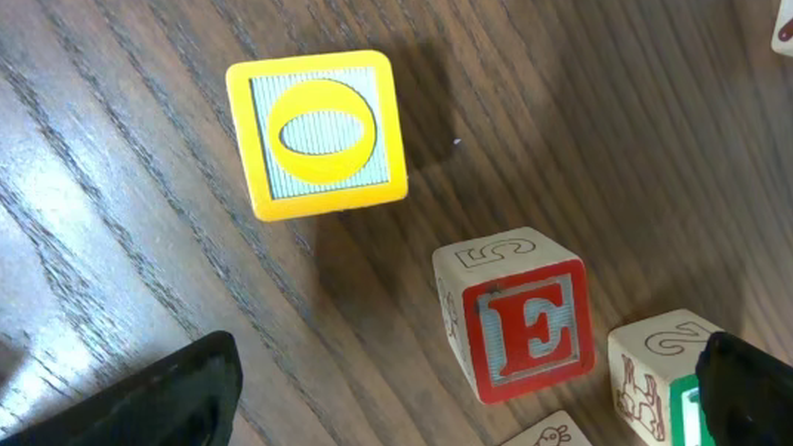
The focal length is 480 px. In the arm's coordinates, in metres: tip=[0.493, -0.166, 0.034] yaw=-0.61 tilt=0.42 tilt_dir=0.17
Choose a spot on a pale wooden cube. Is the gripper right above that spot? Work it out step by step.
Pale wooden cube: at (657, 345)
Going straight down, the gripper lands at: (418, 290)
Gap right in the picture ≈ 0.066 m
Gap up in the picture ≈ -0.018 m
Picture right, in the arm's axes = (cos(yaw), sin(yaw)) = (cos(-0.61), sin(-0.61)) = (0.820, -0.573)
Picture up, in the arm's axes = (-sin(yaw), cos(yaw)) = (0.573, 0.820)
Move = gap right × picture right + gap up × picture up = 0.066 × (0.820, -0.573) + (-0.018) × (0.573, 0.820) = (0.044, -0.053) m
Target = tip + move = (0.493, -0.166) + (0.044, -0.053) = (0.537, -0.219) m
Distance to move = √(0.044² + (-0.053)²) = 0.069 m
Lined up (within 0.02 m)? 0.069 ≥ 0.02, so no
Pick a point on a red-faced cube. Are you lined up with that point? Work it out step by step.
Red-faced cube: at (509, 277)
Going straight down, the gripper lands at: (418, 290)
Gap right in the picture ≈ 0.014 m
Gap up in the picture ≈ 0.013 m
Picture right, in the arm's axes = (cos(yaw), sin(yaw)) = (cos(-0.61), sin(-0.61)) = (0.820, -0.573)
Picture up, in the arm's axes = (-sin(yaw), cos(yaw)) = (0.573, 0.820)
Move = gap right × picture right + gap up × picture up = 0.014 × (0.820, -0.573) + 0.013 × (0.573, 0.820) = (0.019, 0.003) m
Target = tip + move = (0.493, -0.166) + (0.019, 0.003) = (0.512, -0.163) m
Distance to move = √(0.019² + 0.003²) = 0.019 m
Lined up (within 0.02 m)? 0.019 < 0.02, so yes
